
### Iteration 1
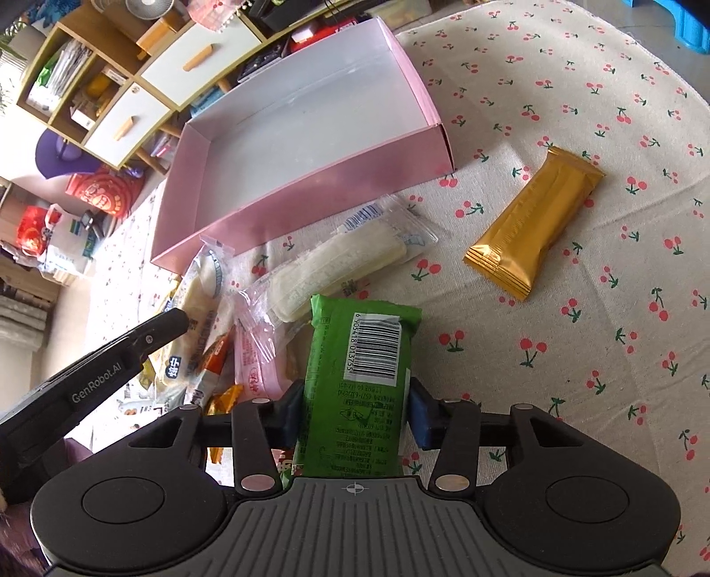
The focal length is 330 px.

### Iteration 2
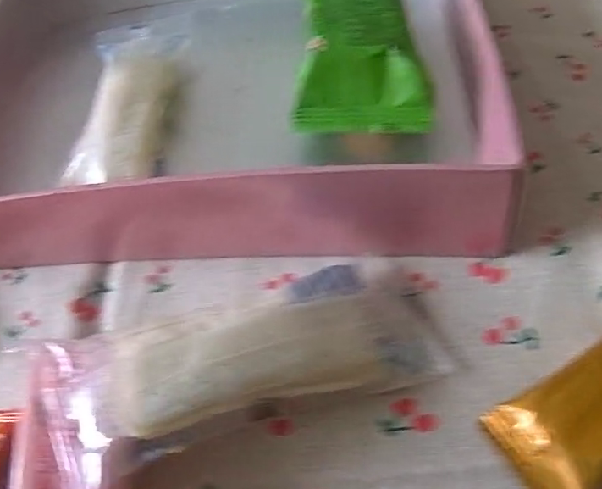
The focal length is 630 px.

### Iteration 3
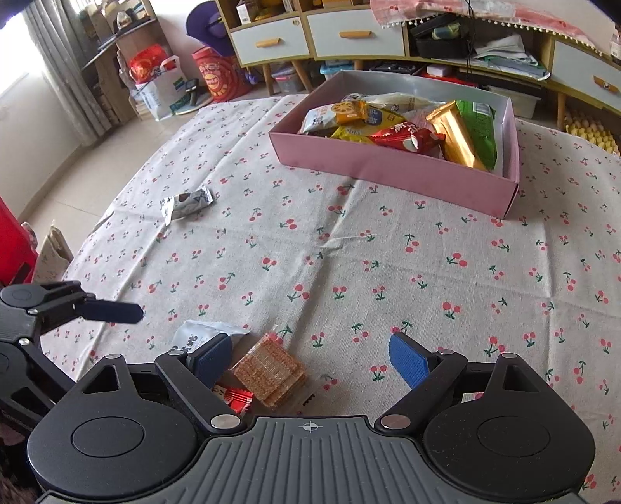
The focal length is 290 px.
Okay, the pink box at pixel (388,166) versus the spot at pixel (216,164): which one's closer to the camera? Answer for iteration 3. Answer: the pink box at pixel (388,166)
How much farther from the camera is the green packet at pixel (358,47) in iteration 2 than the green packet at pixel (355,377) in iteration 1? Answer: 11.8 cm

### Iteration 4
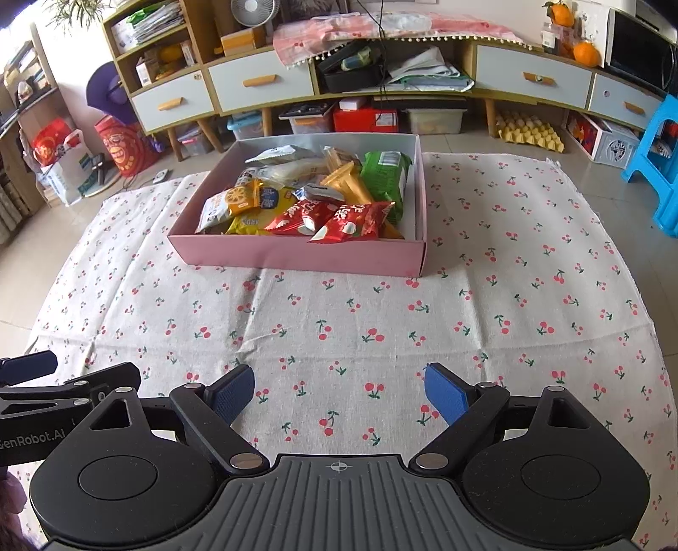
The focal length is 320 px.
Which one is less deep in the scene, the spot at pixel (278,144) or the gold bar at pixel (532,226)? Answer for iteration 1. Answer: the gold bar at pixel (532,226)
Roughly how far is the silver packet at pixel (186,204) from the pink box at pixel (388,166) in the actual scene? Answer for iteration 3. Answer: 21.8 cm
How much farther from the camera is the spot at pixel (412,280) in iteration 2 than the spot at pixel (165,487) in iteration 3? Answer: 18.5 cm
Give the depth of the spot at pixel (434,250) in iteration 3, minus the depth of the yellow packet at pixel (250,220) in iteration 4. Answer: -6.1 cm
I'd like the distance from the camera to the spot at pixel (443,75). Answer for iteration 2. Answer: 28.2 cm
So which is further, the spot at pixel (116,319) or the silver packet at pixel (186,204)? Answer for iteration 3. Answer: the silver packet at pixel (186,204)
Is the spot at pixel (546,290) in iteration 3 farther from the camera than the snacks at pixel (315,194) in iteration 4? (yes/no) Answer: no
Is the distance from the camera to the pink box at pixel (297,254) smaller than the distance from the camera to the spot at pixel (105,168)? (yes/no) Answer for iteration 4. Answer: yes
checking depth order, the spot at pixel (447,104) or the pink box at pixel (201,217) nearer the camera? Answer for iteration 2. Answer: the pink box at pixel (201,217)
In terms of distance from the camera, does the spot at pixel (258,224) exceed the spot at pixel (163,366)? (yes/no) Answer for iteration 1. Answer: yes
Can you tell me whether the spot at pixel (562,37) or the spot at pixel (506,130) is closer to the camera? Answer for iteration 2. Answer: the spot at pixel (506,130)
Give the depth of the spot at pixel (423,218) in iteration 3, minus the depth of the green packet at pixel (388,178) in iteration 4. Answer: -5.8 cm
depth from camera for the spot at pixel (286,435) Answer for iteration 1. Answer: 9.2 cm
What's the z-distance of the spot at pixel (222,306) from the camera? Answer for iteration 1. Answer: 20.2 cm
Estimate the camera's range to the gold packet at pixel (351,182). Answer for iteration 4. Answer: 28.2 cm
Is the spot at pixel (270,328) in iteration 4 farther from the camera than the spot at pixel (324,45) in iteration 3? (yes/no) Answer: no
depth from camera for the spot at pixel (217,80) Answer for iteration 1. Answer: 81.2 cm
